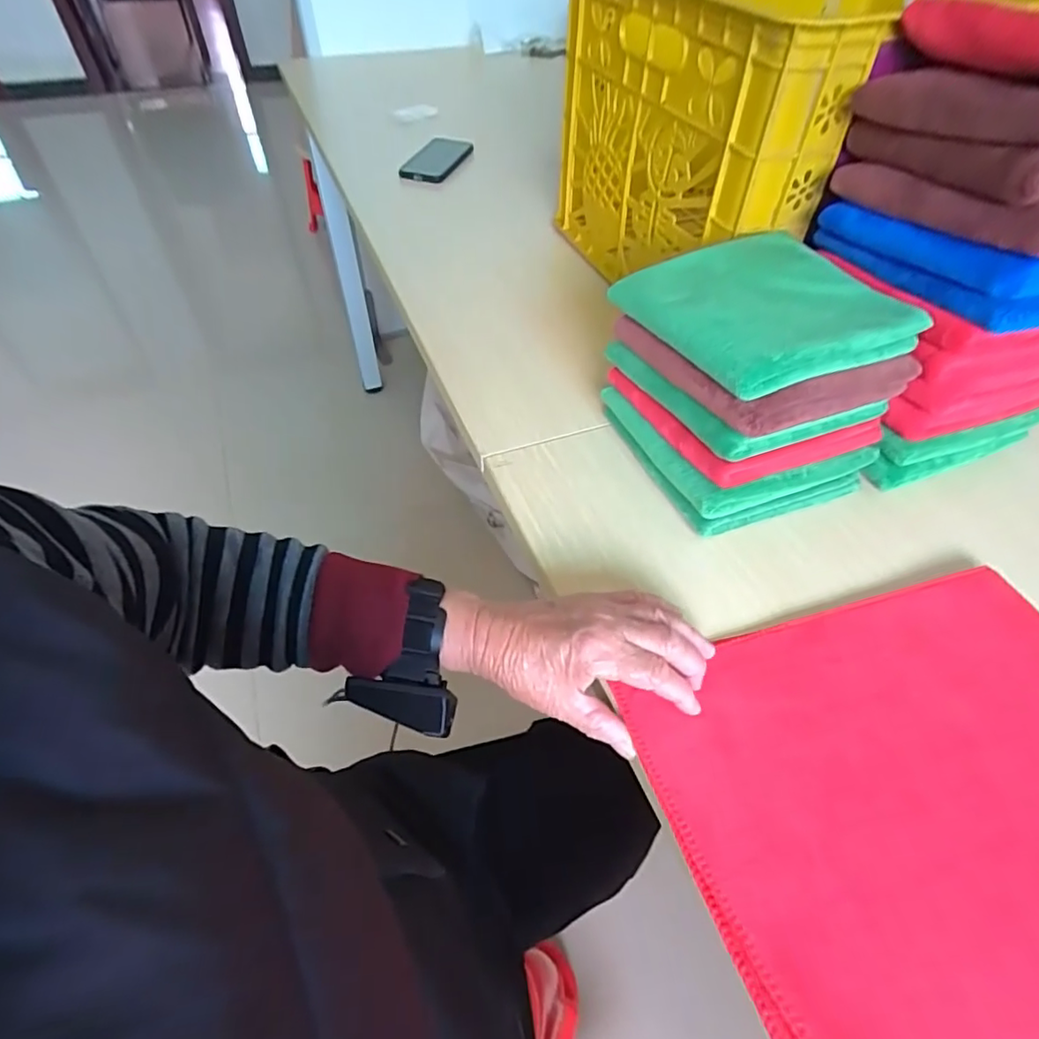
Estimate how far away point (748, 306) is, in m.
0.42
